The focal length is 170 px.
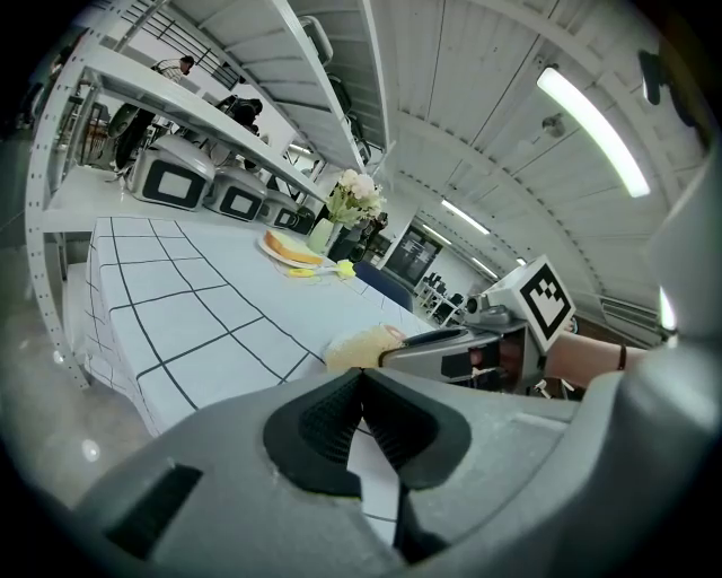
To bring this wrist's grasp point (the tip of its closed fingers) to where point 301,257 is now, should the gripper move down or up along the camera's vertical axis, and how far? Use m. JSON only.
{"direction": "up", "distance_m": 0.111}

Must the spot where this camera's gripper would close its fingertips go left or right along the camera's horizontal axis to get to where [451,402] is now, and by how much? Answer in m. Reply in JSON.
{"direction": "right", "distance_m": 0.030}

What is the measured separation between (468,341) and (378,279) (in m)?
0.57

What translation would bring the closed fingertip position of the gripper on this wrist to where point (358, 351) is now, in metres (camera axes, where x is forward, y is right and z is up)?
(0.044, -0.011, -0.011)

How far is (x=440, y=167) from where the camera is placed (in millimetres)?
2743

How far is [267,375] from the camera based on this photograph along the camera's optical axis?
0.13 metres

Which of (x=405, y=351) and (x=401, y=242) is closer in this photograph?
(x=405, y=351)

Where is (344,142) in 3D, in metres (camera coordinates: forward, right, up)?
(0.996, -0.115, 0.996)

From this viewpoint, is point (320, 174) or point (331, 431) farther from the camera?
point (320, 174)

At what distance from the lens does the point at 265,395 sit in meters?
0.06

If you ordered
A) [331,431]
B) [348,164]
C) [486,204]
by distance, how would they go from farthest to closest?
[486,204]
[348,164]
[331,431]

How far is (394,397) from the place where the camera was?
7.2 cm

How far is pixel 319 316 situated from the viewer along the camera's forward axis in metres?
0.26

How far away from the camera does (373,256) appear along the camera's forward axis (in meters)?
4.47

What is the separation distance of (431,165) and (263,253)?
3.78 meters

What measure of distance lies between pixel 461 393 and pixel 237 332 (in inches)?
7.27

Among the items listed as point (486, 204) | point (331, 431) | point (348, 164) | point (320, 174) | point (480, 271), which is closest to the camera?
point (331, 431)

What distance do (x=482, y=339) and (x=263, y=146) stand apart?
853 mm

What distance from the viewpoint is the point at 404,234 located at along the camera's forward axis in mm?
4321

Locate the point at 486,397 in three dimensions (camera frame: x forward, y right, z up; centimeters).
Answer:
(5.6, 5.5, -5.0)

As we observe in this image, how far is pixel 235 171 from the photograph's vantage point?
65.4 cm

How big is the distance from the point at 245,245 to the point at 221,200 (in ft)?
2.13

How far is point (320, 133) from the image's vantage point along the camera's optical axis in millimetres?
1022

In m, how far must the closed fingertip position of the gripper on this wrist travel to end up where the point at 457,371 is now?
0.07

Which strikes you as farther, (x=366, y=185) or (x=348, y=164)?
(x=348, y=164)

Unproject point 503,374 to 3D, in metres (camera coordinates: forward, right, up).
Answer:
(0.124, 0.137, -0.087)
